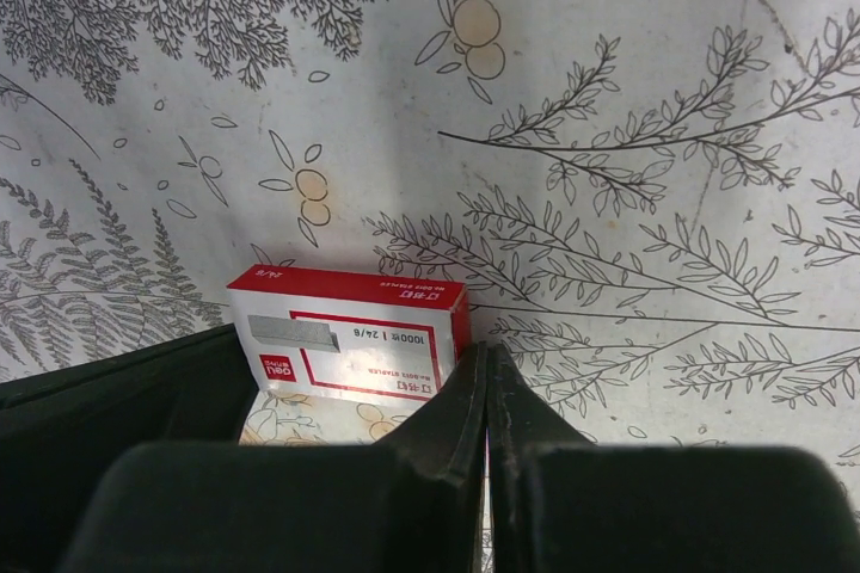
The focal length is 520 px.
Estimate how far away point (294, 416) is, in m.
0.192
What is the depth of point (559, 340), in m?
0.144
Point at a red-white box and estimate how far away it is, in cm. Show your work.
Position in the image: (354, 337)
Edges: (235, 326), (464, 348)
Span in pixels = √((464 − 235)² + (348 − 326)²) = 230 px
True span ≈ 6.8 cm
Distance from the camera = focal length × true span ÷ span in pixels = 520 × 6.8 ÷ 230 = 15.4 cm
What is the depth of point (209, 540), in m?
0.030
